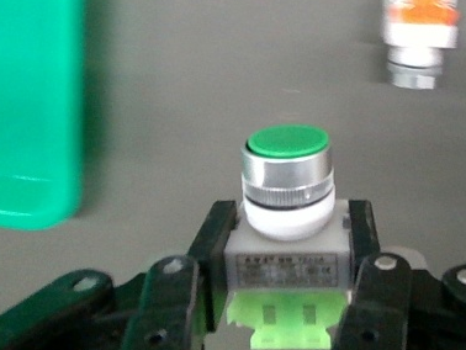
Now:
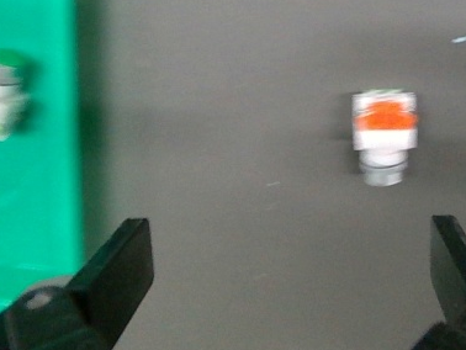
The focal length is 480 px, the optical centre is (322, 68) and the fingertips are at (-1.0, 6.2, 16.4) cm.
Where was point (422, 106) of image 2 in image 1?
[461, 5]
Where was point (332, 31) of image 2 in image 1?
out of view
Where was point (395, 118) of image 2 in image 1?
[434, 12]
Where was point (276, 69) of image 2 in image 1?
out of view
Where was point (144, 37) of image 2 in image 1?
out of view
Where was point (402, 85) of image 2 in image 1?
out of view
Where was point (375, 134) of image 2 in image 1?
[412, 28]
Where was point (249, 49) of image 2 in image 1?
out of view
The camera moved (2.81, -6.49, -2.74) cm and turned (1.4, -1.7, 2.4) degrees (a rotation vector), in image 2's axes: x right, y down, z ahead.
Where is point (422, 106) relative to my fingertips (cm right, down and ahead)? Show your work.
Same point in image 1: (461, 5)
Lens distortion: small
Corrected for the turn = (461, 5) rotated by (-1.4, 1.7, -2.4) degrees = (474, 10)
Parallax in y = 10 - 106 = -96 px
Pixels from centre = 10 - 68 = -58 px
Depth = (focal length * move down - pixels from centre * move ahead) / parallax = (480 * (-6.49) - (-58) * (-2.74)) / (-96) = (-3115.2 - 158.92) / (-96) = -3274.12 / (-96) = 34.1 cm
Right of the camera = (x - centre x) * depth / focal length = (422 - 322) * 34.1 / 480 = 7.1 cm
Down from the camera = (y - centre y) * depth / focal length = (106 - 68) * 34.1 / 480 = 2.7 cm
From the fingertips = (right, down, depth) - fingertips = (7.1, 2.7, 34.1) - (-1.0, 6.2, 16.4) = (8.1, -3.5, 17.7) cm
Between the fingers? no
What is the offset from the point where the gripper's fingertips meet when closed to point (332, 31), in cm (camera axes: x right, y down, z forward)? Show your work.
Same point in image 1: out of view, so can't triangulate
Depth by eye ≈ 33.4 cm
Right of the camera = (x - centre x) * depth / focal length = (332 - 322) * 33.4 / 480 = 0.7 cm
Down from the camera = (y - centre y) * depth / focal length = (31 - 68) * 33.4 / 480 = -2.6 cm
From the fingertips = (right, down, depth) - fingertips = (0.7, -2.6, 33.4) - (-1.0, 6.2, 16.4) = (1.7, -8.8, 17.0) cm
Between the fingers? no
